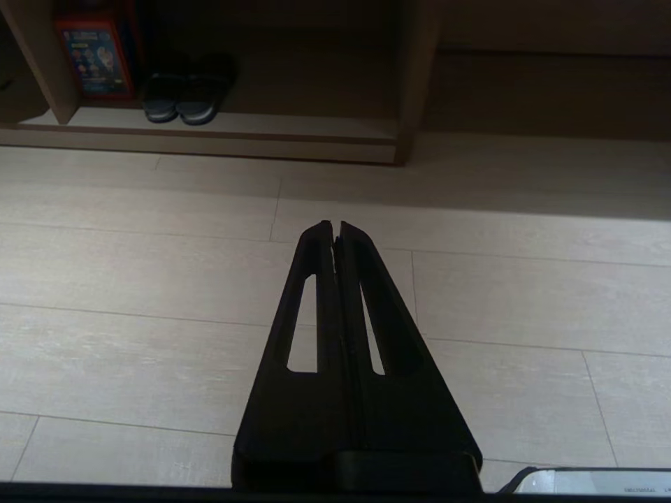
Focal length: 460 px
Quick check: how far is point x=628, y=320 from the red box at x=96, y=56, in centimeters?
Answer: 123.3 cm
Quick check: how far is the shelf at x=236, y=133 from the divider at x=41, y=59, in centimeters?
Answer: 44.2 cm
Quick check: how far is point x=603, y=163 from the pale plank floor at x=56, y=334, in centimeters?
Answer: 123.8 cm
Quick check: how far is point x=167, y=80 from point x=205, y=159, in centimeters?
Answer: 22.0 cm
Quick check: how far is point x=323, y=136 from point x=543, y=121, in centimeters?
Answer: 58.7 cm
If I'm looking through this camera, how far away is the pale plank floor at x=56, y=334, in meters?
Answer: 0.778 m
